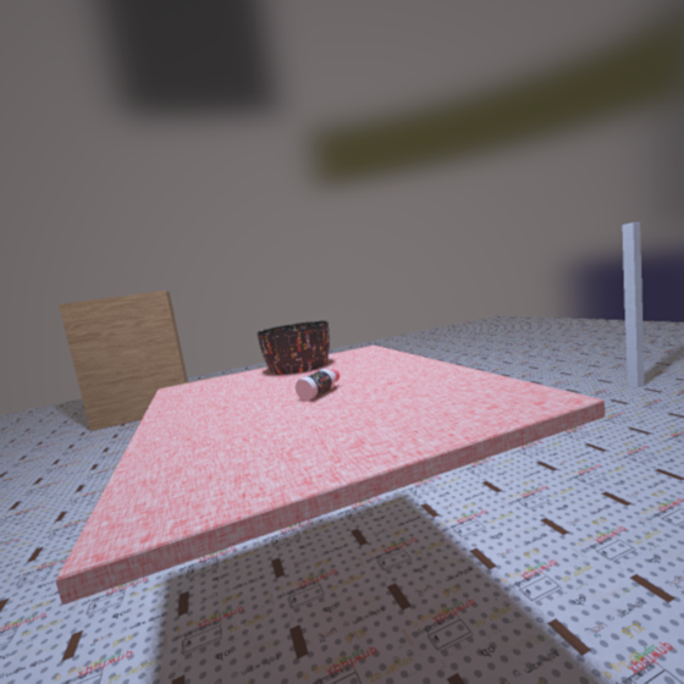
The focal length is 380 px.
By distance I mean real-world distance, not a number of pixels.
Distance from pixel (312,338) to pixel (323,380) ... 10.9 inches
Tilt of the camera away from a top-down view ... 82 degrees
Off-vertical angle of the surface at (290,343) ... 5 degrees
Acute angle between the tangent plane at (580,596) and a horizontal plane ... 0 degrees
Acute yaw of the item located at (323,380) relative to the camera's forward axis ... 35 degrees
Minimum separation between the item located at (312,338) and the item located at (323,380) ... 7.6 inches
